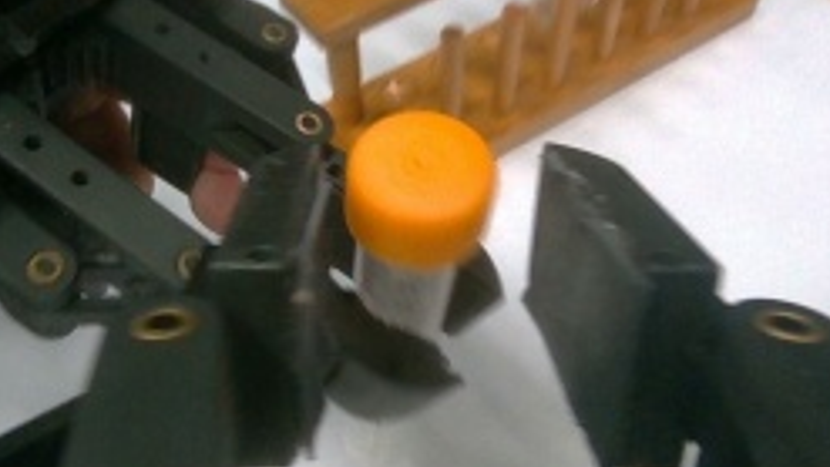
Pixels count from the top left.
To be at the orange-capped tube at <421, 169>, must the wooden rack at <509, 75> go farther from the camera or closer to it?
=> Closer
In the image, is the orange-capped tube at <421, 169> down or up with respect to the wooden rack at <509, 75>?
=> Down
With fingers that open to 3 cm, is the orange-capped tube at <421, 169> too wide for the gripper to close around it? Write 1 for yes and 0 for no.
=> 0
